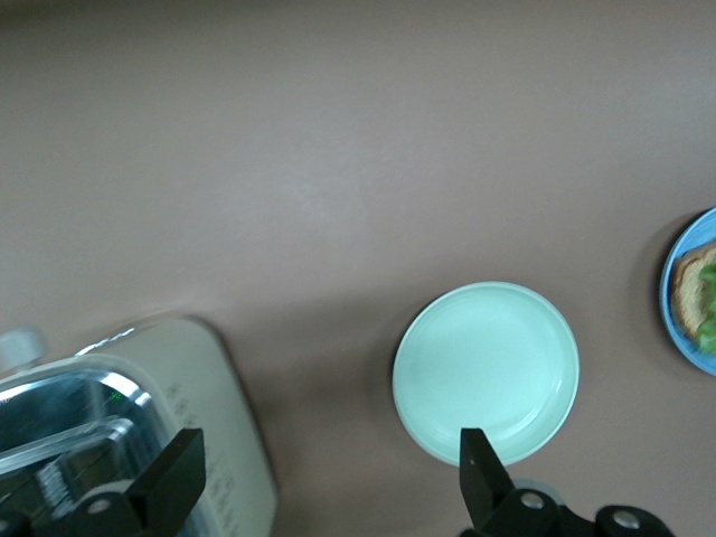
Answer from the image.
Q1. In this picture, how far from the camera is the surface at (397, 20)?
A1. I'd say 436 millimeters.

Q2. Please report the distance between the lens and the blue plate at pixel (681, 248).
A2. About 463 millimeters from the camera.

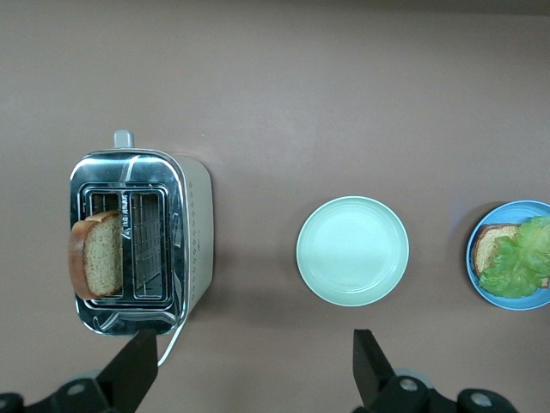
Q3. In this picture, how far from the camera is the blue plate at pixel (516, 302)?
A3. I'd say 596 millimeters.

Q4. Please report the distance between the lens and the lettuce at pixel (520, 262).
A4. About 577 millimeters from the camera.

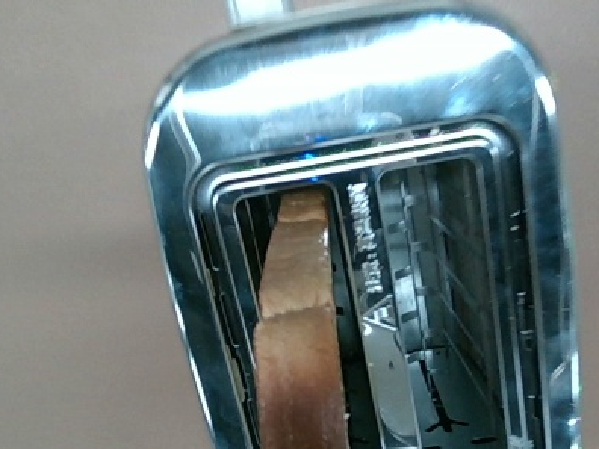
Q5. In this picture, how far from the camera is the slice at pixel (303, 414)?
A5. I'd say 121 millimeters.

Q6. Please report the distance between the lens and the surface at (27, 336).
A6. About 417 millimeters from the camera.

